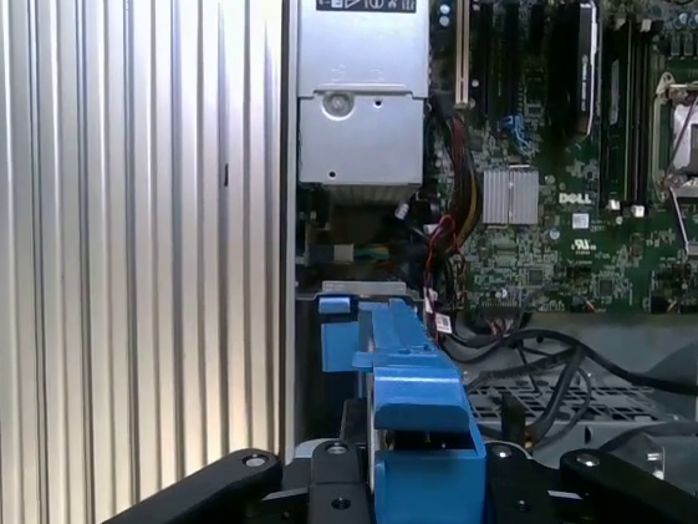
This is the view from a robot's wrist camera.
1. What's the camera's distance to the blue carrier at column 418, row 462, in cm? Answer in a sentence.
Seen from the camera, the blue carrier at column 418, row 462 lies at a depth of 10.3 centimeters.
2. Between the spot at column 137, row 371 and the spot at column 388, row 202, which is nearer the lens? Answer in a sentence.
Out of the spot at column 388, row 202 and the spot at column 137, row 371, closest to the camera is the spot at column 388, row 202.
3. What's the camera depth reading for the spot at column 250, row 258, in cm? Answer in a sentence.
From the viewpoint of this photo, the spot at column 250, row 258 is 42.1 centimeters away.
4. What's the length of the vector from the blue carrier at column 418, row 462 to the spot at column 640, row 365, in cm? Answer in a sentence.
The distance from the blue carrier at column 418, row 462 to the spot at column 640, row 365 is 38.3 centimeters.
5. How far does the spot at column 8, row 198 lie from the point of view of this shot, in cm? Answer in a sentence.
Along the camera's viewing axis, the spot at column 8, row 198 is 42.0 centimeters out.
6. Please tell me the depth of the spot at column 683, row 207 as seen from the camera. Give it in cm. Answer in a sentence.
The camera is separated from the spot at column 683, row 207 by 39.2 centimeters.
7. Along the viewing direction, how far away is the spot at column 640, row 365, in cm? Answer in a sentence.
The z-distance from the camera to the spot at column 640, row 365 is 40.5 centimeters.
